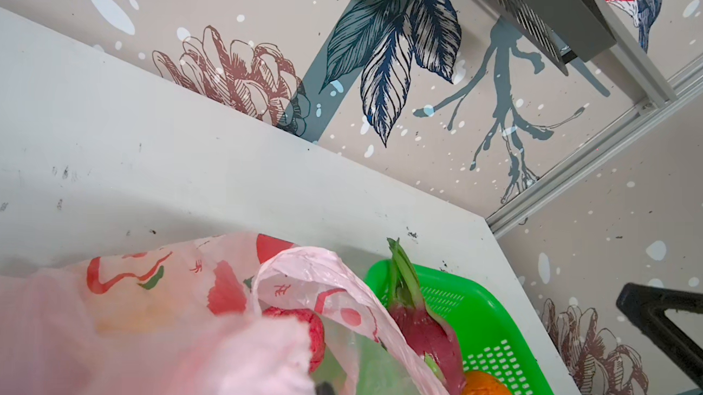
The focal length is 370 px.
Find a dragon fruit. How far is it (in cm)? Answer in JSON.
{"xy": [429, 336], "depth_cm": 38.0}
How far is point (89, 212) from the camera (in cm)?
35.1
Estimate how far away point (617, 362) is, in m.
0.694
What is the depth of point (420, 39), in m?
0.596
